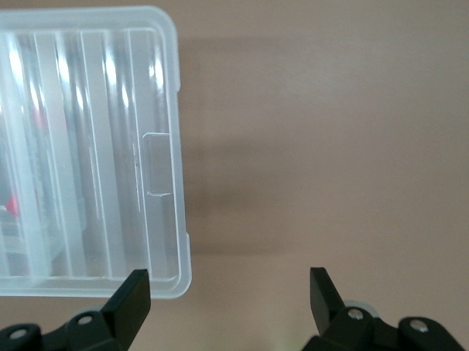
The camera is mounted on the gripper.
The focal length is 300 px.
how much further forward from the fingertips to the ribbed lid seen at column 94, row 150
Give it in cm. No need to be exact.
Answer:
29
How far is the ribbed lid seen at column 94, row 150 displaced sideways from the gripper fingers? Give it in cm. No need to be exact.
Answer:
left by 22
